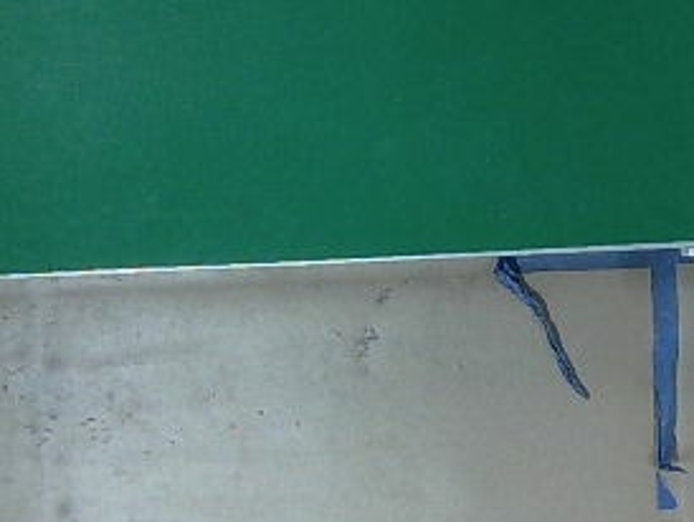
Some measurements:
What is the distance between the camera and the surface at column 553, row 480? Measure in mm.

464mm

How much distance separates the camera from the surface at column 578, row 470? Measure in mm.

462mm

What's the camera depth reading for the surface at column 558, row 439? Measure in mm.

463mm

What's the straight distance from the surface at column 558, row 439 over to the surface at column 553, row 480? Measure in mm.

17mm

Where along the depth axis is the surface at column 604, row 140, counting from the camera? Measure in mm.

381mm

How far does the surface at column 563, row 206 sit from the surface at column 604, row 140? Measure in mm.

26mm

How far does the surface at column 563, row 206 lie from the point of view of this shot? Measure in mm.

384mm

